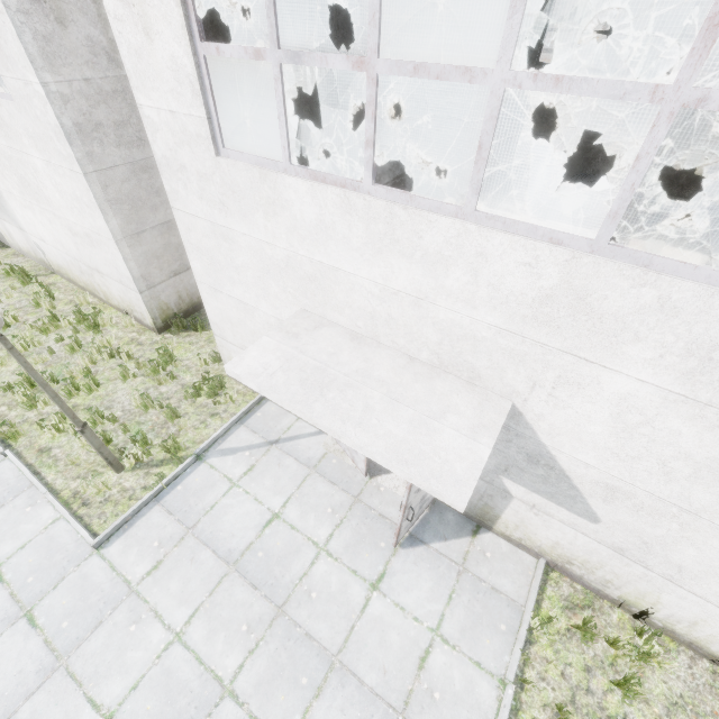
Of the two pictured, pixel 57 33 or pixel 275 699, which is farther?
pixel 57 33

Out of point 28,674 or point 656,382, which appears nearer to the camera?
point 656,382

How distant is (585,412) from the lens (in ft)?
12.3

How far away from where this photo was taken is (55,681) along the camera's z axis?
4617 millimetres

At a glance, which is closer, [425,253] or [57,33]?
[425,253]

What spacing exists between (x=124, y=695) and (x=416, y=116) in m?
13.8

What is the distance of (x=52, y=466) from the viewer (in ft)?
22.1

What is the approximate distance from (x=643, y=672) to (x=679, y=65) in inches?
1073

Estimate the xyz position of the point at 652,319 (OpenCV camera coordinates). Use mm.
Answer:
(2380, -324, 2924)

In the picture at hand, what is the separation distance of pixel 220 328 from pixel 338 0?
6545 mm

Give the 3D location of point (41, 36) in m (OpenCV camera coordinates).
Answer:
(-4.99, -5.06, 5.63)

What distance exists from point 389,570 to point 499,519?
6.31 feet

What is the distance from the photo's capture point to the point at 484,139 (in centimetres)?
290

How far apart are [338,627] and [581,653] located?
3.37m

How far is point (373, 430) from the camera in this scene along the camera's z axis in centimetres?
386

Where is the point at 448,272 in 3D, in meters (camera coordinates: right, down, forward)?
(0.92, -0.90, 3.70)

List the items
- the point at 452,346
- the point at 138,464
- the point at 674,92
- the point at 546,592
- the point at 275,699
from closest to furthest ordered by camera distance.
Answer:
the point at 674,92 → the point at 452,346 → the point at 275,699 → the point at 546,592 → the point at 138,464

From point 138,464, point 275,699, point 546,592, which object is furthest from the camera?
point 138,464

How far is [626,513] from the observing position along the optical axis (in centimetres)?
424

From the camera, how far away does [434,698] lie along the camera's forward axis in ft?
15.1

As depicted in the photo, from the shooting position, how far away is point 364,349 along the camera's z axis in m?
4.78

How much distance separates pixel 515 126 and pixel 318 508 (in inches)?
705

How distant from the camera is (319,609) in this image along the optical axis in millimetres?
5242
